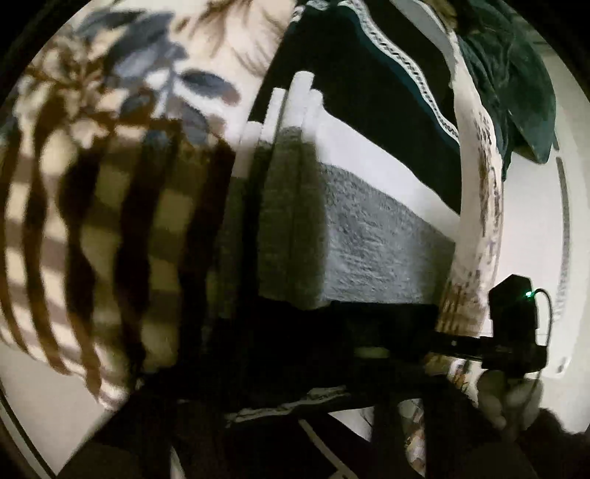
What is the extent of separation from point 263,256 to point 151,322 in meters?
0.066

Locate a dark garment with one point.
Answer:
(369, 111)

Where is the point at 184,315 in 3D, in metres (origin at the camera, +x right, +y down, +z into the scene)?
(-0.053, 0.031, 0.097)

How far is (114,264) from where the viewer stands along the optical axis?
0.252ft

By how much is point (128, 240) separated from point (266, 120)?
0.088 meters

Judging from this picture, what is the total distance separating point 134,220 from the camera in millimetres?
80

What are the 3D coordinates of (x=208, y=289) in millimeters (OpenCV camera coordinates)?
(-42, 19, 102)

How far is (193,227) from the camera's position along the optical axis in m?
0.094

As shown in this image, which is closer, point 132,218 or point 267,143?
point 132,218

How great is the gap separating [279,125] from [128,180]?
0.079 m

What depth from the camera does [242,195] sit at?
104 millimetres

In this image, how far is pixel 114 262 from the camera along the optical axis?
0.252ft

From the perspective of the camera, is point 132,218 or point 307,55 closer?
point 132,218

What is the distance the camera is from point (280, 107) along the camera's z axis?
0.340 ft

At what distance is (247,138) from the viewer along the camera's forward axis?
0.099 metres

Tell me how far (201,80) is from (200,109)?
18mm

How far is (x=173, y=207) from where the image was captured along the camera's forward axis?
3.47 inches

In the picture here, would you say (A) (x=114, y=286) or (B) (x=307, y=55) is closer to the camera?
(A) (x=114, y=286)
